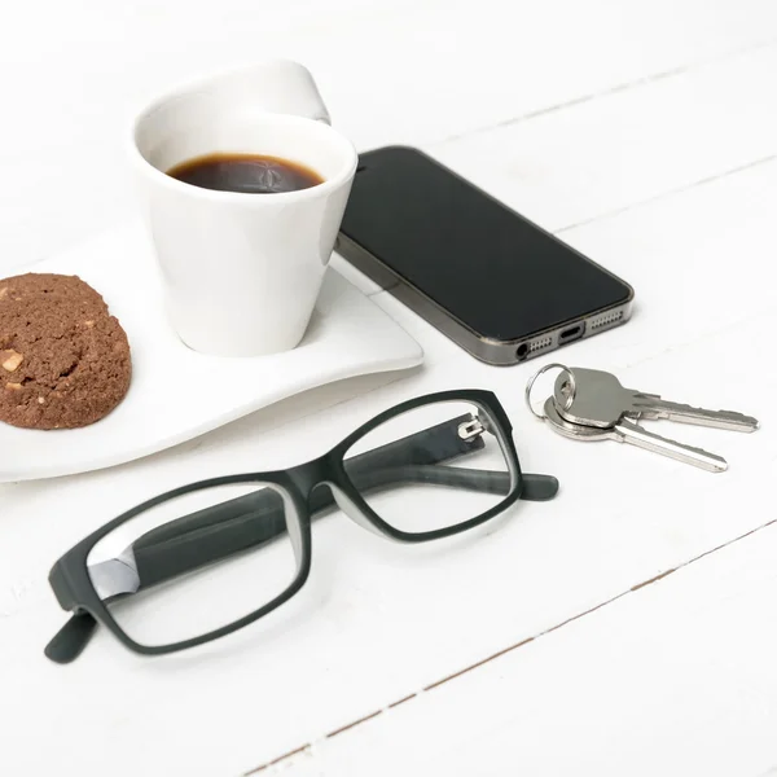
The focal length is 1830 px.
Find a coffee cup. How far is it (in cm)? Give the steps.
Location: (241, 233)
Edges: (238, 355), (246, 67)
Span in the image = sqrt((246 - 238)**2 + (355 - 67)**2) = 288 px
Physical span ~ 8.1 cm
Depth = focal length * physical span / span in the image = 1830 * 8.1 / 288 = 51.5 cm
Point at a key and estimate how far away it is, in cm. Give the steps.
Location: (632, 403)
Edges: (554, 393), (756, 424)
Span in the image = sqrt((756 - 554)**2 + (424 - 393)**2) = 204 px
Physical span ~ 6.0 cm
Depth = focal length * physical span / span in the image = 1830 * 6.0 / 204 = 53.8 cm
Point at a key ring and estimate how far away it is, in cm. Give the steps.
Location: (544, 371)
Edges: (526, 403), (574, 373)
Span in the image = sqrt((574 - 526)**2 + (403 - 373)**2) = 57 px
Physical span ~ 1.7 cm
Depth = focal length * physical span / span in the image = 1830 * 1.7 / 57 = 54.6 cm
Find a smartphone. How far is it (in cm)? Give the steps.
Location: (473, 260)
Edges: (351, 193), (602, 330)
Span in the image = sqrt((602 - 351)**2 + (330 - 193)**2) = 286 px
Physical span ~ 9.2 cm
Depth = focal length * physical span / span in the image = 1830 * 9.2 / 286 = 58.9 cm
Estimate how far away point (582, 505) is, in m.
0.514
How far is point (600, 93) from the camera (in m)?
0.753
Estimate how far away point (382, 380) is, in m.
0.554
